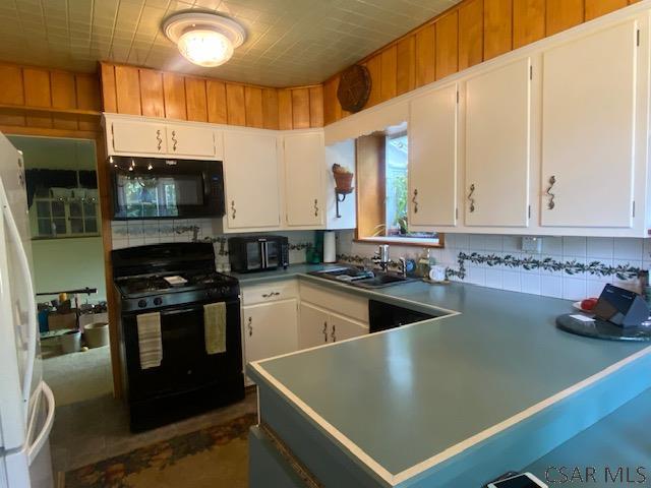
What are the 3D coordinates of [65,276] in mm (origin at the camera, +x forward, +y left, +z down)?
(3295, 2245, 277)

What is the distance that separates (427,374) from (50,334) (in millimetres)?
3679

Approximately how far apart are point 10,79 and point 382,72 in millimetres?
2531

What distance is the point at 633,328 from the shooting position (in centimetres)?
137

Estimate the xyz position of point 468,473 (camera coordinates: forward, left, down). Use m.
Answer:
(0.79, -0.30, 0.48)

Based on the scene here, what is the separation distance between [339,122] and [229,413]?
2.31 metres

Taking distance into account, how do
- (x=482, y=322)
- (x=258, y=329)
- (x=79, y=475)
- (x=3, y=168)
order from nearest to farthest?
(x=3, y=168)
(x=482, y=322)
(x=79, y=475)
(x=258, y=329)

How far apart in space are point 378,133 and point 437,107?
110cm

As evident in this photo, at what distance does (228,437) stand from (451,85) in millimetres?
2456

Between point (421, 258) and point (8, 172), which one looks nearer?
point (8, 172)

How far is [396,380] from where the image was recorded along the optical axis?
1.07m

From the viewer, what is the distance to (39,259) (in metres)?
3.19

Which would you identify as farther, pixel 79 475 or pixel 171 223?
pixel 171 223

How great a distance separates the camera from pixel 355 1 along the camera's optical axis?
199cm

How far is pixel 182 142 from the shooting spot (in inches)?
113

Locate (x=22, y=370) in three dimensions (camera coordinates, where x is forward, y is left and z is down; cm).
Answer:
(112, 89, 37)

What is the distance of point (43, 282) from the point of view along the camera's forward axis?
3.27 meters

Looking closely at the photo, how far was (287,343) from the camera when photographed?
315 cm

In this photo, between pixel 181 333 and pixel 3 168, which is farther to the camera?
pixel 181 333

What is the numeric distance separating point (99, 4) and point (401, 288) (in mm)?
2232

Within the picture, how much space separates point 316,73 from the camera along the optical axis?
9.84 ft

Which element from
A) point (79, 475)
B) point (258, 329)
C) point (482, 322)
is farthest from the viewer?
point (258, 329)

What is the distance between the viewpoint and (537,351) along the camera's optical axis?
1253 mm
